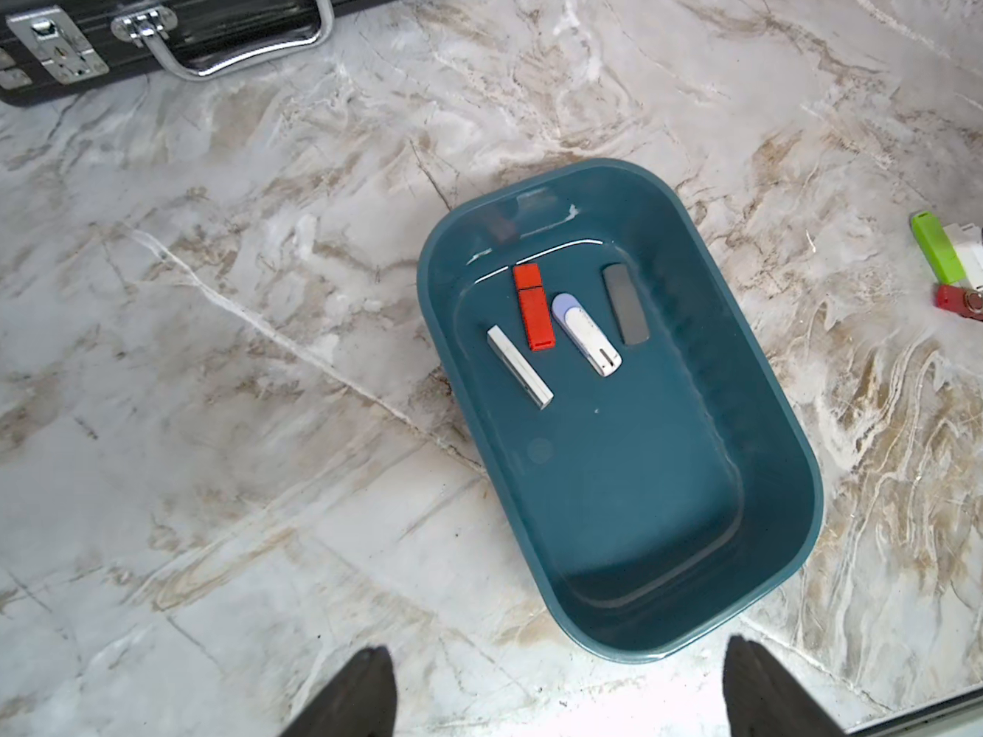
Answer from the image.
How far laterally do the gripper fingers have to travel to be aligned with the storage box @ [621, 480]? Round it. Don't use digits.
Right by four centimetres
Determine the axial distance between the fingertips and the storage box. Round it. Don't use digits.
Nineteen centimetres
